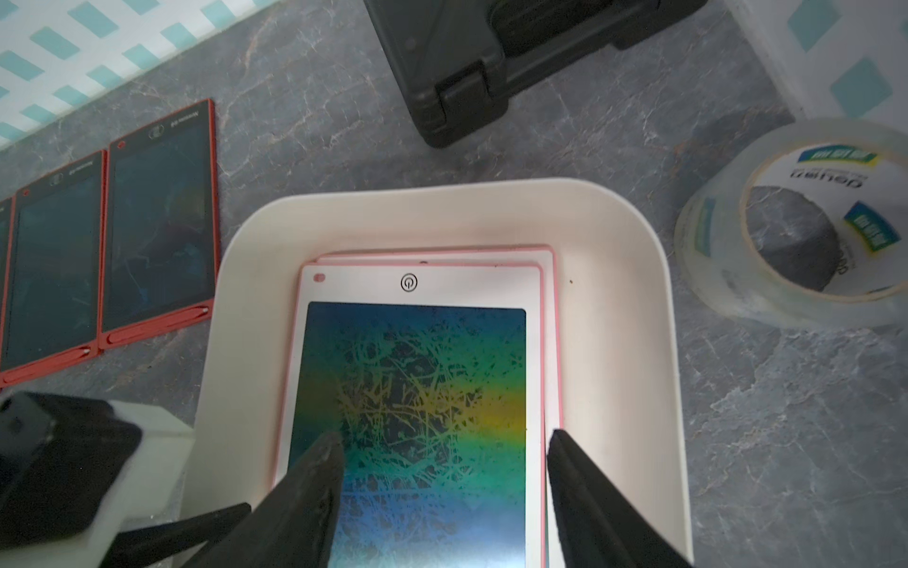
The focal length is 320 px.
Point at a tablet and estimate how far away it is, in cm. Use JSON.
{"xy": [414, 369], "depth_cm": 22.6}
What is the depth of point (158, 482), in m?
0.12
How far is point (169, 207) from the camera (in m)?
0.33
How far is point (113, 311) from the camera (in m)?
0.32
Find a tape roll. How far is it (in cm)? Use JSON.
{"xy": [790, 156], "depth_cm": 17.8}
